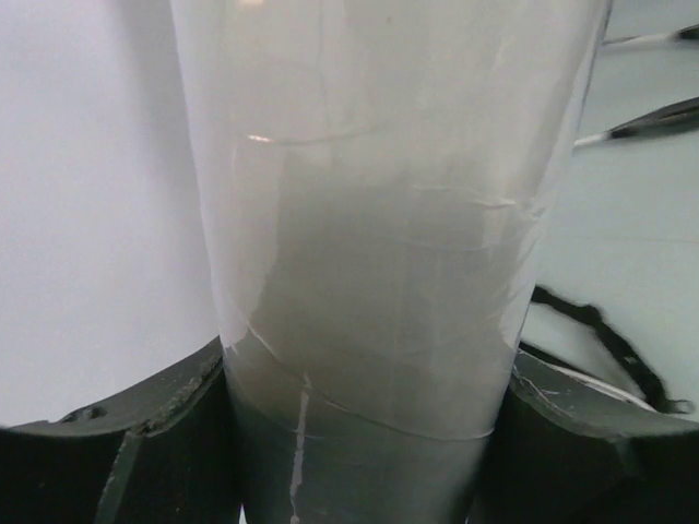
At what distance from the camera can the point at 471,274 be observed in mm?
68

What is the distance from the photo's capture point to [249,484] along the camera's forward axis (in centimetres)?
10.0

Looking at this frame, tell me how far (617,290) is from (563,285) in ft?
0.14

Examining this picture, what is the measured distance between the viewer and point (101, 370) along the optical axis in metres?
0.65

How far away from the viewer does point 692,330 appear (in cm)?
30.4

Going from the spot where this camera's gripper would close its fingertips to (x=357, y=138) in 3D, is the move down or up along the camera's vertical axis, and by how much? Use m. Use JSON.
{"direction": "up", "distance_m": 0.033}

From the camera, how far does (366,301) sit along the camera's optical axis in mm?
67

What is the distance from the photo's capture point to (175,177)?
2.194ft

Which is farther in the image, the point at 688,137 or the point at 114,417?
the point at 688,137

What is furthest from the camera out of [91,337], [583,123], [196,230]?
[196,230]

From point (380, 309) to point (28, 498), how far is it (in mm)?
44

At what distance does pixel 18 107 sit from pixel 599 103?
653 mm

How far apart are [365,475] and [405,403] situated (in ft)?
0.06

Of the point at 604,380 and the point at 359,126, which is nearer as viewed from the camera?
the point at 359,126

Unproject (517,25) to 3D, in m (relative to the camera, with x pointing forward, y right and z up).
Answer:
(0.055, 0.020, 0.028)

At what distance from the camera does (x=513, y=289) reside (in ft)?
0.25

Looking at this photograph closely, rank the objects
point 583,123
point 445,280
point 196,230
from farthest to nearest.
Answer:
point 196,230 > point 583,123 > point 445,280

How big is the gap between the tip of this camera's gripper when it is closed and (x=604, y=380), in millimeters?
256

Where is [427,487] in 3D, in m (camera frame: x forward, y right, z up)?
(0.086, 0.015, -0.042)

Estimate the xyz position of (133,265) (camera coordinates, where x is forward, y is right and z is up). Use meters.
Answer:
(0.652, -0.293, -0.005)

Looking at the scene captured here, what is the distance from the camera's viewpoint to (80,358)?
62.9 cm

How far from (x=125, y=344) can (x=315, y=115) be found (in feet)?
2.25

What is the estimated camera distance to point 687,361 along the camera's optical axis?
0.971ft

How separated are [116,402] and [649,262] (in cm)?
38.4

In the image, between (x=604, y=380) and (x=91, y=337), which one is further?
(x=91, y=337)

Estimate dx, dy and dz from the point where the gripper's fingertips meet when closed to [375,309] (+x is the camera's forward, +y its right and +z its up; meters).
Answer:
(-0.082, -0.001, 0.011)

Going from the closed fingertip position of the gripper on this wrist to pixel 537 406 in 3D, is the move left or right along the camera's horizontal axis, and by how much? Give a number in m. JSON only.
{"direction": "right", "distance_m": 0.026}
